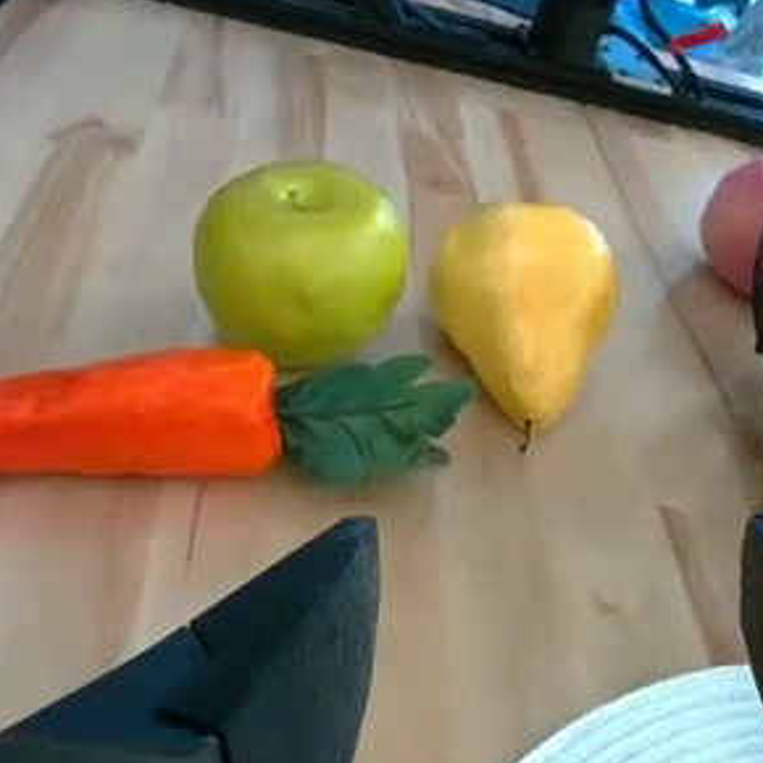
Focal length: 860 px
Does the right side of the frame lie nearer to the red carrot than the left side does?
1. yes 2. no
2.
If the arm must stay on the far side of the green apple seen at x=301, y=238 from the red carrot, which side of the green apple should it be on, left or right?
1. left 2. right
2.
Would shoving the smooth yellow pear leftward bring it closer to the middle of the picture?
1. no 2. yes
2.
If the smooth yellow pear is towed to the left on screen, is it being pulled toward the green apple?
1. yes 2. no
1.
